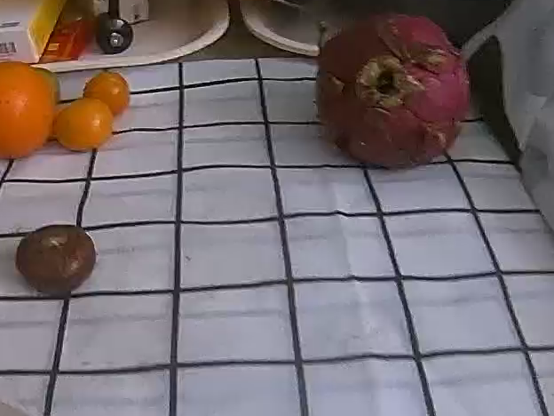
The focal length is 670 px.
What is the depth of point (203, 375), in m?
0.25
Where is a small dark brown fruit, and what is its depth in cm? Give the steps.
Pixel: (53, 258)
Endpoints: (16, 260), (95, 260)
Apparent size = 95 - 16 = 79 px
Actual size ≈ 3.4 cm
Depth = focal length × actual size / apparent size = 670 × 3.4 / 79 = 28.8 cm
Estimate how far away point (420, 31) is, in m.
0.28
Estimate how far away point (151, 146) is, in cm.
34.9
